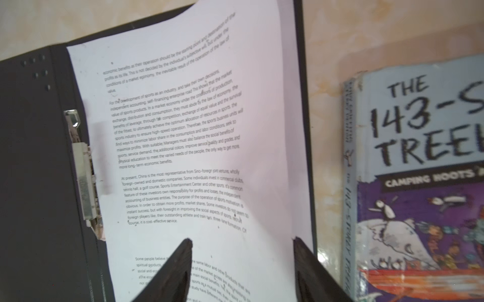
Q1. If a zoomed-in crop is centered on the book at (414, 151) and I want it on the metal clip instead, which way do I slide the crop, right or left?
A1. left

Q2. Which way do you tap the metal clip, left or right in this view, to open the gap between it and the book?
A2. left

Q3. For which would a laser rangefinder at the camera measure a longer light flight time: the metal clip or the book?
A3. the metal clip

